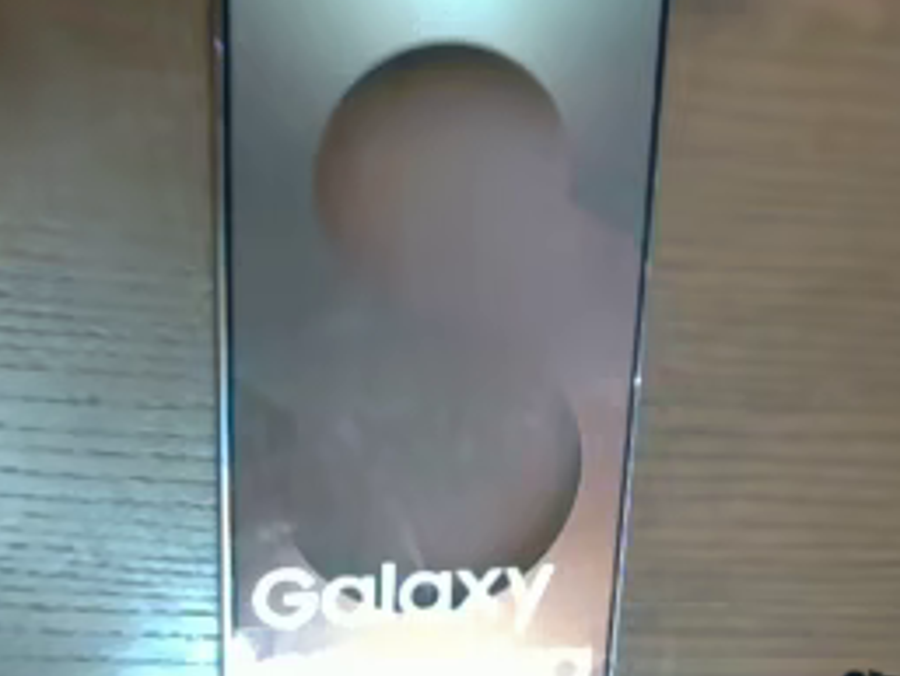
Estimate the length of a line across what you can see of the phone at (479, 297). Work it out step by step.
True size ≈ 7.8 cm
Endpoints: (222, 297), (642, 297)
Size in the image = 642 - 222 = 420 px
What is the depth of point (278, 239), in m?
0.196
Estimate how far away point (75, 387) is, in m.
0.204
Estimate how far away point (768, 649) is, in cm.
24.5
